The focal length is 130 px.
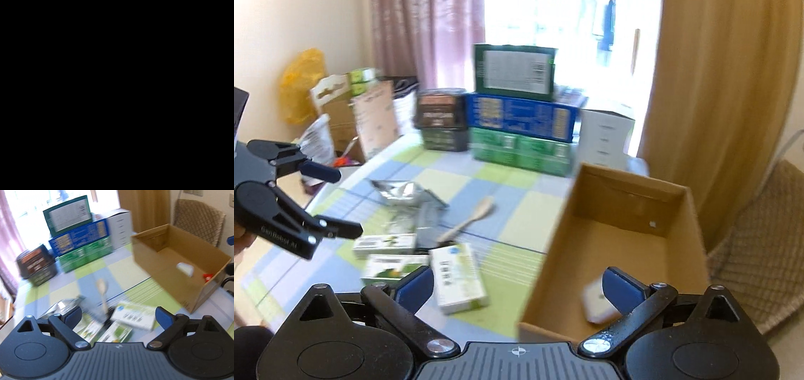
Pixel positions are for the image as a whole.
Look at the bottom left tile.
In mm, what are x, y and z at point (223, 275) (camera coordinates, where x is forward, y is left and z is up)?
(308, -348, 25)

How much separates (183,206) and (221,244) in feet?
1.288

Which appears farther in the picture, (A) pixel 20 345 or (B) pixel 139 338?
(B) pixel 139 338

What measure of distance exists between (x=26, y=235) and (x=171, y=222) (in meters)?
1.631

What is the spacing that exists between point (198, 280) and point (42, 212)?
2.152 feet

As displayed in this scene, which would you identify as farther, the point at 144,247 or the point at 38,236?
the point at 38,236

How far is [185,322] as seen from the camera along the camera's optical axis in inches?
3.18

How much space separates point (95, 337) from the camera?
1.091 ft

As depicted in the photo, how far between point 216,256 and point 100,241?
1.671ft

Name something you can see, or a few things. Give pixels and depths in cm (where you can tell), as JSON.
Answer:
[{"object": "red packet", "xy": [208, 277]}, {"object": "white box", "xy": [119, 228], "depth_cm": 60.4}, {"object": "white-green carton", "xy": [135, 316], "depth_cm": 36.1}, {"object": "quilted chair", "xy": [199, 218], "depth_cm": 63.7}, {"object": "open cardboard box", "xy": [186, 284], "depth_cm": 31.0}, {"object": "wooden spoon", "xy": [102, 291], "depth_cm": 45.9}]

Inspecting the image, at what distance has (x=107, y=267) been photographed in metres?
0.552

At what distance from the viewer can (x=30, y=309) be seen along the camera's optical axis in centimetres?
44.5

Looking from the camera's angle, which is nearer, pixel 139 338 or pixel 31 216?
pixel 139 338

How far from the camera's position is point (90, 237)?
541 mm

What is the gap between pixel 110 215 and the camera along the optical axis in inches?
21.22

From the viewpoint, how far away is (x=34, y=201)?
1.096 m

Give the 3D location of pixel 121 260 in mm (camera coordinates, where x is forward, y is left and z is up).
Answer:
(570, -20, 112)

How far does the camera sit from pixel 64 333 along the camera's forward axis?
2.78 inches
